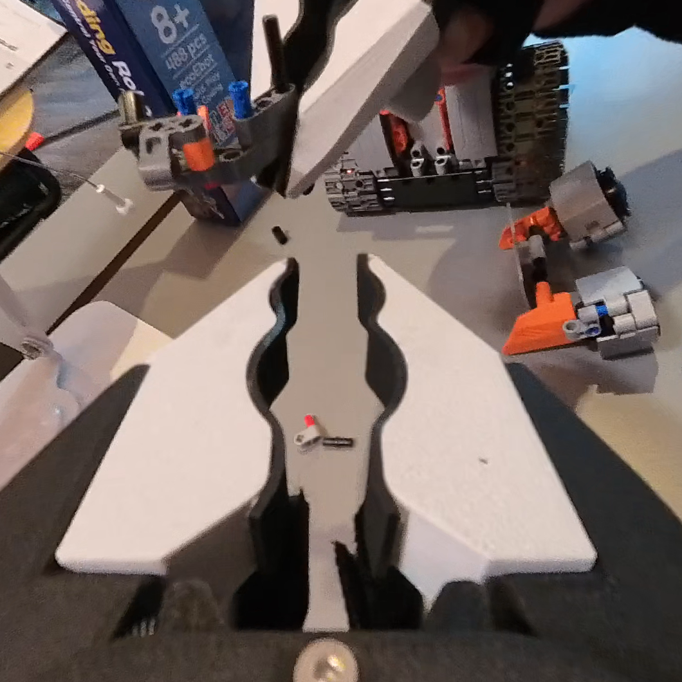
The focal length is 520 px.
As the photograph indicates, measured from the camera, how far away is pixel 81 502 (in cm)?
7.0

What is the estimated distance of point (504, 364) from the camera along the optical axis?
0.311ft

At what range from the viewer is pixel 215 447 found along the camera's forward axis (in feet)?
0.257

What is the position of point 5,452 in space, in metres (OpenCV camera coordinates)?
(-0.224, 0.073, 0.344)

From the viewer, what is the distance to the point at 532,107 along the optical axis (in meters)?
0.299

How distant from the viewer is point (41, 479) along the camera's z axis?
0.240 feet

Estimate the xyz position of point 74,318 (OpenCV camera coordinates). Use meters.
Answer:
(-0.222, -0.020, 0.423)

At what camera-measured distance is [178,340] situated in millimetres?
100

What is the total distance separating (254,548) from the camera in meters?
0.073

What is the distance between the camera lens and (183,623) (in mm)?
57

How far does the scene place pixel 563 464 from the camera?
0.252 ft
